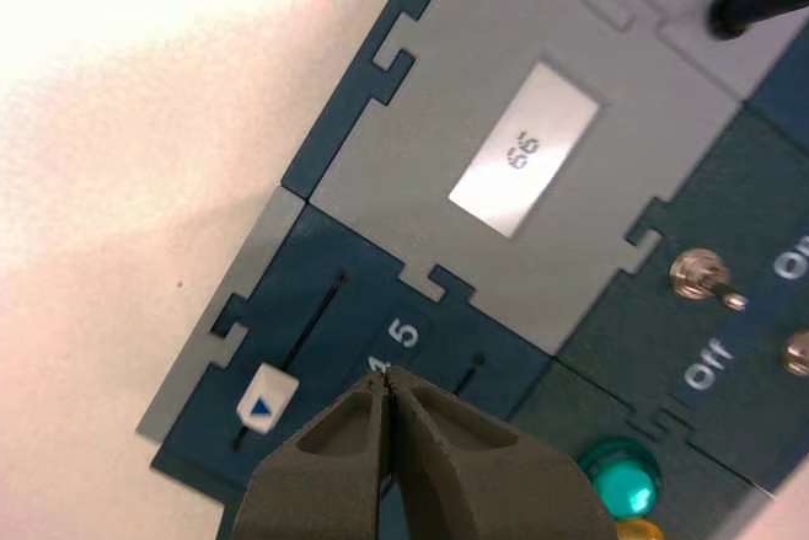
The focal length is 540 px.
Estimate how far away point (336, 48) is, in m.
0.237
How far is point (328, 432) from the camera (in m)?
0.096
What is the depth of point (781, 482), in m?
0.201
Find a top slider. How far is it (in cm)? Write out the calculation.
Position in the image: (266, 400)
Endpoints: (249, 428), (282, 370)
Apparent size = sqrt((282 - 249)^2 + (428 - 370)^2) = 67 px
True size: about 2.2 cm
Distance from the camera = focal length * true size / apparent size = 540 * 2.2 / 67 = 17.7 cm
